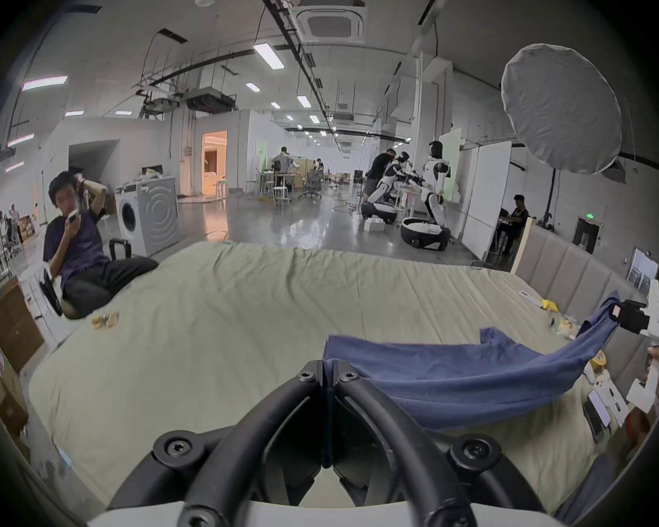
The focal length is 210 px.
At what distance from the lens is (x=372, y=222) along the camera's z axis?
3319 mm

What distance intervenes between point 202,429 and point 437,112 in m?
6.835

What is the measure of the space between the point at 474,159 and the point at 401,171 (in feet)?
4.916

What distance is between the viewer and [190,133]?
5.095 meters

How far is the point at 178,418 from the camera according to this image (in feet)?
0.787

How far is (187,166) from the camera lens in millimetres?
5450

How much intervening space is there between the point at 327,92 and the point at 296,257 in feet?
24.866

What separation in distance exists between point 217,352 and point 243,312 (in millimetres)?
157

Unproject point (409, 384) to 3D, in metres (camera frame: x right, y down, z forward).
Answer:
(0.155, 0.231, 0.341)

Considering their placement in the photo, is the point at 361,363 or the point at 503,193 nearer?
the point at 361,363

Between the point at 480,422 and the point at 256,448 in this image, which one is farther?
the point at 480,422

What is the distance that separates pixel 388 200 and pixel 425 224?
1.647 meters

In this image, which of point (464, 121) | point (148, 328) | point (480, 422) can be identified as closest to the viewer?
point (480, 422)

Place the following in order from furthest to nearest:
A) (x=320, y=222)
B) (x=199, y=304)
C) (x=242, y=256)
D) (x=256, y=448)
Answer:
(x=320, y=222) > (x=242, y=256) > (x=199, y=304) > (x=256, y=448)

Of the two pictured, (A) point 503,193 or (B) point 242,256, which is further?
(A) point 503,193

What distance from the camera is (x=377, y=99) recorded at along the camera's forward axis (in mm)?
5696

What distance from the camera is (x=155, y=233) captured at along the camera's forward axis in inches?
69.50

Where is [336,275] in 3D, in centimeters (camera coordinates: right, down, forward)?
(2.7, 4.5, 81.3)

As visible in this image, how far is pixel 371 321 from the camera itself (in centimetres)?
56.9

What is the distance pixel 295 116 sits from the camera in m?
6.064

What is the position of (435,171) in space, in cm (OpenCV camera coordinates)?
(141.1, -123.7, 241.0)

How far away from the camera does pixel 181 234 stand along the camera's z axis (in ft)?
8.679

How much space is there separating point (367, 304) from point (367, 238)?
2.456 m
